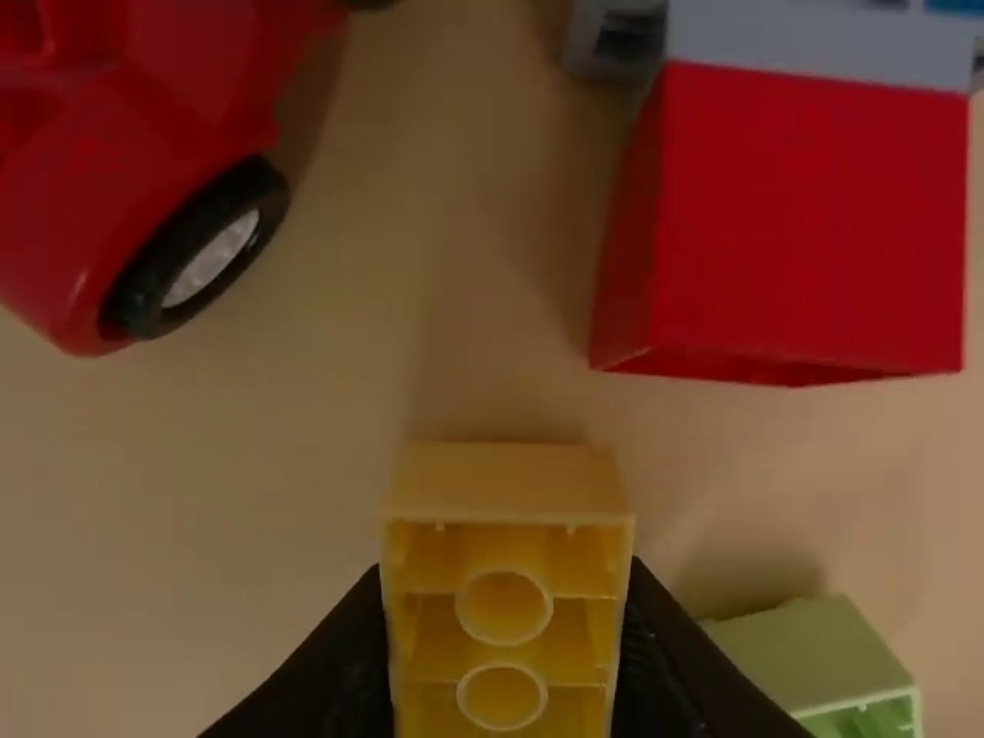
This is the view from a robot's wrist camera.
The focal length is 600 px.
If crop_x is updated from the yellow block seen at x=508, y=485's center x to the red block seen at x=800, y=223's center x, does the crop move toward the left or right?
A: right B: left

A

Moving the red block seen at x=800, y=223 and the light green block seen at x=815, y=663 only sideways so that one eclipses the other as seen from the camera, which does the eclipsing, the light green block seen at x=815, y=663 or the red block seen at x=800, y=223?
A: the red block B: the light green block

A

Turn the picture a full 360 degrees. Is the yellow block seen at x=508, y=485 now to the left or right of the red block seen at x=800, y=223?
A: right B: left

B

